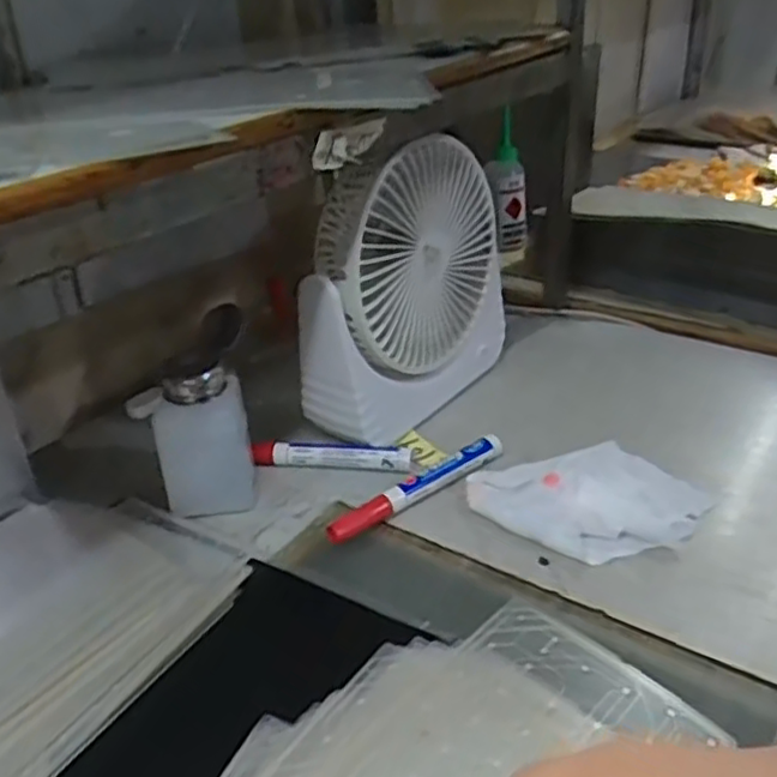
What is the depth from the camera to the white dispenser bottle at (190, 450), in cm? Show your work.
Edge pixels: (185, 381), (228, 513)
Real span parallel to the image plane ≈ 9.0 cm
Span in pixels = √((228 − 185)² + (513 − 381)²) = 139 px
Focal length ≈ 760 px
Distance = focal length × real span / span in pixels = 760 × 9.0 / 139 = 49.2 cm
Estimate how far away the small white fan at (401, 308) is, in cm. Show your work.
Edge pixels: (403, 146), (401, 435)
Real span parallel to the image plane ≈ 21.2 cm
Span in pixels = √((403 − 401)² + (435 − 146)²) = 289 px
Distance = focal length × real span / span in pixels = 760 × 21.2 / 289 = 55.8 cm
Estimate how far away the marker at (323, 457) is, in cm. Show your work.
Edge pixels: (252, 452), (412, 459)
Real span parallel to the image plane ≈ 11.3 cm
Span in pixels = √((412 − 252)² + (459 − 452)²) = 160 px
Distance = focal length × real span / span in pixels = 760 × 11.3 / 160 = 53.7 cm
